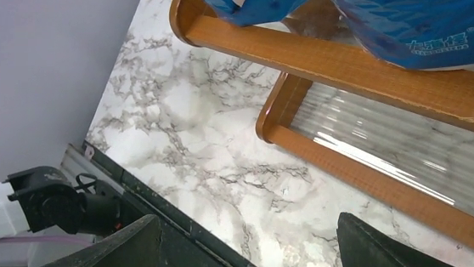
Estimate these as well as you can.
Camera-to-blue-wrapped cylindrical paper towel roll at (418,19) range? Roughly is fine. Roughly 107 millimeters.
Determine the left-right offset of the blue-wrapped cylindrical paper towel roll at (418,19) from the fingertips. Roughly is fine. Approximately 57 millimeters to the right.
